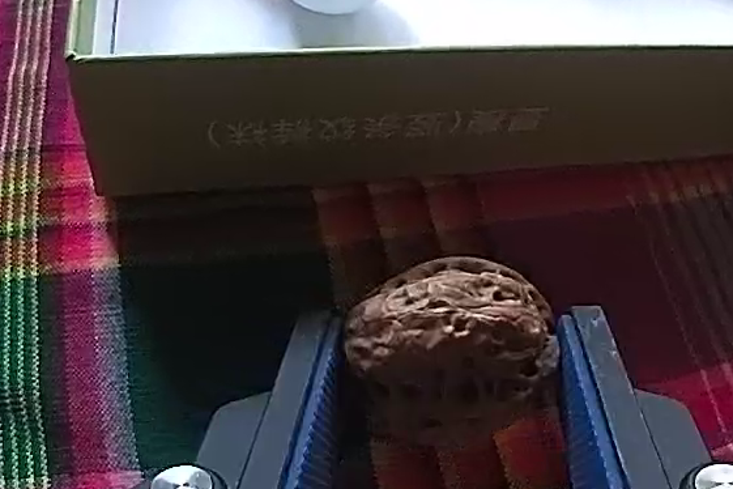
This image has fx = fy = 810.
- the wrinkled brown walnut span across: 2.9 cm
